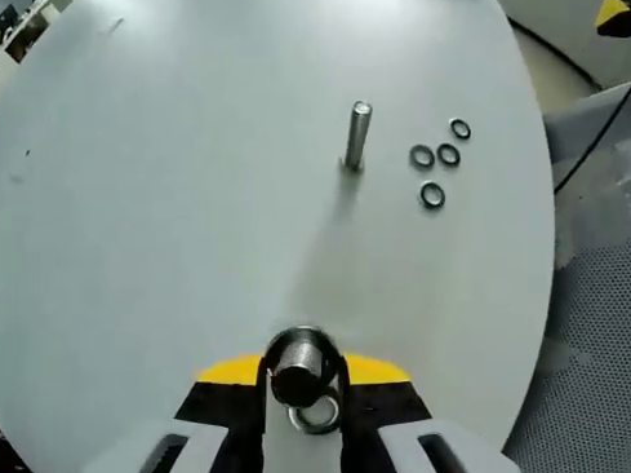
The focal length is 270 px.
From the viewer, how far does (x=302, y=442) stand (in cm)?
13.9

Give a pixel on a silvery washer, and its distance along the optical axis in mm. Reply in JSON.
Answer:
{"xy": [318, 415], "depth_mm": 144}

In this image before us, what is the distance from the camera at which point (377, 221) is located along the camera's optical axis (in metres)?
0.167

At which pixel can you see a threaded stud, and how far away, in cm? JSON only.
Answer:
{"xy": [358, 136], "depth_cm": 13.3}

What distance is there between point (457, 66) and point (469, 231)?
6.39 inches

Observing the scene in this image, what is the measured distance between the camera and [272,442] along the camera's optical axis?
5.49 inches

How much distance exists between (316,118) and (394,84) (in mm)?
74

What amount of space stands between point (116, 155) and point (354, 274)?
0.717 ft

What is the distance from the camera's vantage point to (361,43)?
202mm

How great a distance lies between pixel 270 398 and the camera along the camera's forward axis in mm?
146

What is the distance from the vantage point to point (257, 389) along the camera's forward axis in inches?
3.08

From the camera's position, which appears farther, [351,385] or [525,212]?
[525,212]

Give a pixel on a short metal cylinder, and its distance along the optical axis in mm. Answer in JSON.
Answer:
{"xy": [298, 367], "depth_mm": 85}

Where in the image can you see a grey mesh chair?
[616,348]

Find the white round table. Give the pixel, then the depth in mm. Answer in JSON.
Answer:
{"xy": [164, 180], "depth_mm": 178}

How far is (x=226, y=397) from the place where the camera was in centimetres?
7.1

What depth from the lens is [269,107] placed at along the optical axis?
0.614 feet

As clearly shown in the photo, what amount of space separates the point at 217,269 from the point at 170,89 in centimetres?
17.3

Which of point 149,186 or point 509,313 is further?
point 149,186

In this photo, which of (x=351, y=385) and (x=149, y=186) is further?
(x=149, y=186)

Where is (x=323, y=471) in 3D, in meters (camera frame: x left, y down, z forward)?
(-0.008, 0.158, 0.134)

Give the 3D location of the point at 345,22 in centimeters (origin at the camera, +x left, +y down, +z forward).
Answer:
(-3.3, -21.1, 20.9)
